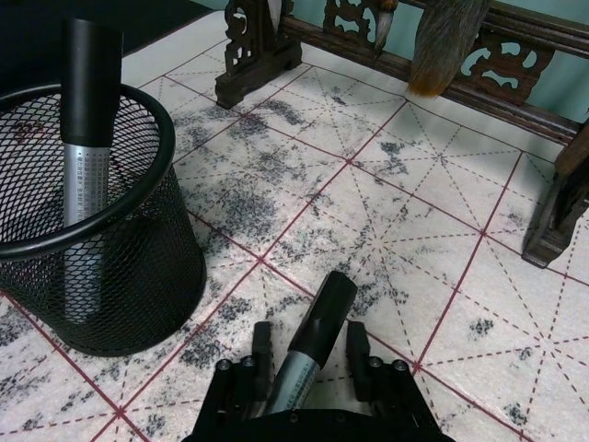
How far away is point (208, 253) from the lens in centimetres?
21.3

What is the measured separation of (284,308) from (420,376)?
0.244 feet

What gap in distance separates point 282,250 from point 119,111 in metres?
0.112

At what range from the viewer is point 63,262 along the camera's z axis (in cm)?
11.7

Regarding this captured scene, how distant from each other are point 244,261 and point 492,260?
0.147 meters

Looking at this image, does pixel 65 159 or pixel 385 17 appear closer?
pixel 65 159

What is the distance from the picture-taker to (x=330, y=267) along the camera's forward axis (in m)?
0.209

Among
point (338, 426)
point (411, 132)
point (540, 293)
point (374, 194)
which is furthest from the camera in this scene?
point (411, 132)

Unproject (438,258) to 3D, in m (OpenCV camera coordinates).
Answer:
(0.087, 0.022, 0.214)

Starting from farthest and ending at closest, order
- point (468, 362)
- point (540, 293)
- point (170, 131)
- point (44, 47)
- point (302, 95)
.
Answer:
1. point (44, 47)
2. point (302, 95)
3. point (540, 293)
4. point (468, 362)
5. point (170, 131)

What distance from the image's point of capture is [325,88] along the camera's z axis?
0.321 m

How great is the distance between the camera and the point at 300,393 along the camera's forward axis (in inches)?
6.25

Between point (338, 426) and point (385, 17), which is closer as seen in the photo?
point (338, 426)

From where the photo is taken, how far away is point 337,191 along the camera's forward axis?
24.4 centimetres

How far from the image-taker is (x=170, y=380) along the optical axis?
0.171 m

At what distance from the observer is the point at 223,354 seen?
17.9 cm

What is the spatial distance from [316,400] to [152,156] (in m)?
0.138

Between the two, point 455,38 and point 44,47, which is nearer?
point 455,38

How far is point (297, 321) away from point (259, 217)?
72 mm

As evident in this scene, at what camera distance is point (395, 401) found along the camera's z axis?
0.121 metres

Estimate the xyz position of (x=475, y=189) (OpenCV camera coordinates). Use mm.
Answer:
(127, -22, 251)

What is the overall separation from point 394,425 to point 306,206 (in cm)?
15.1

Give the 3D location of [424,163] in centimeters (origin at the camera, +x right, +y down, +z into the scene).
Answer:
(9.7, -4.2, 26.5)
